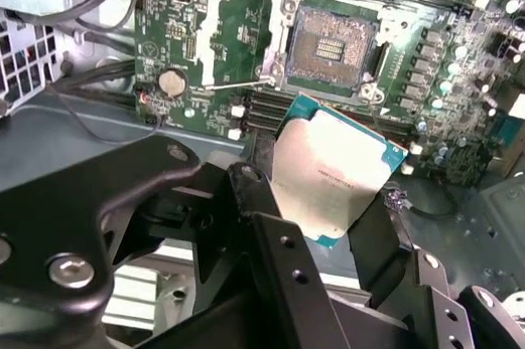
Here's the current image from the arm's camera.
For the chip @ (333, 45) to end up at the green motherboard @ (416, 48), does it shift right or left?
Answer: right
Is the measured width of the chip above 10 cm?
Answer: Nope.
